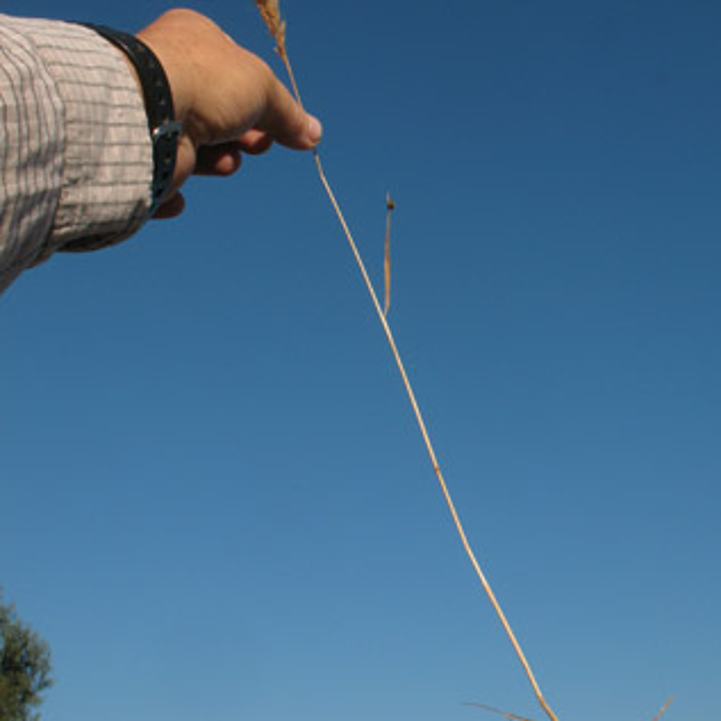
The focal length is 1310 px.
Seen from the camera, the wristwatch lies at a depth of 542 mm.
